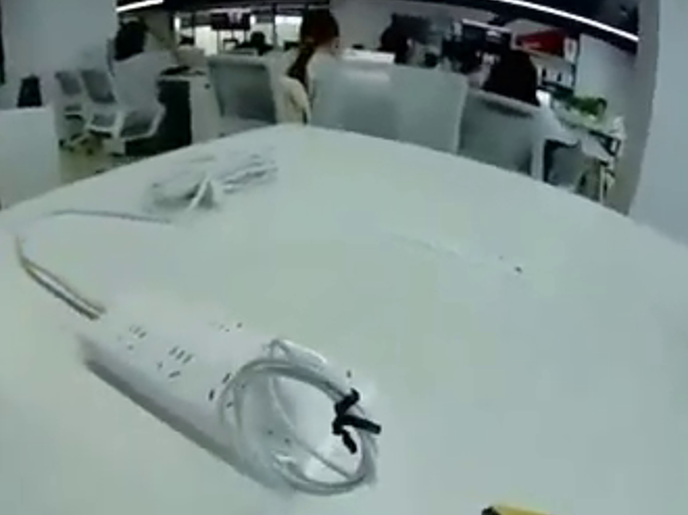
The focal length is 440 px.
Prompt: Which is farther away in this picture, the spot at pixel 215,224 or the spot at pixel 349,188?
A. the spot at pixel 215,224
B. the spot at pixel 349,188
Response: B.

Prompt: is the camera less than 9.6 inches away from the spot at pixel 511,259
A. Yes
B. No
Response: B.

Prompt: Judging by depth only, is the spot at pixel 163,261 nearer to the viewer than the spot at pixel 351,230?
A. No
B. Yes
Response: B.

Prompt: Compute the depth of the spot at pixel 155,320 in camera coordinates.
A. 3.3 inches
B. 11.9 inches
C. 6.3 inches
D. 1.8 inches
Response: B.

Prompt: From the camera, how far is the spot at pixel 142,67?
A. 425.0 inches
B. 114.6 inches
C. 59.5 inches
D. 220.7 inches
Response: B.

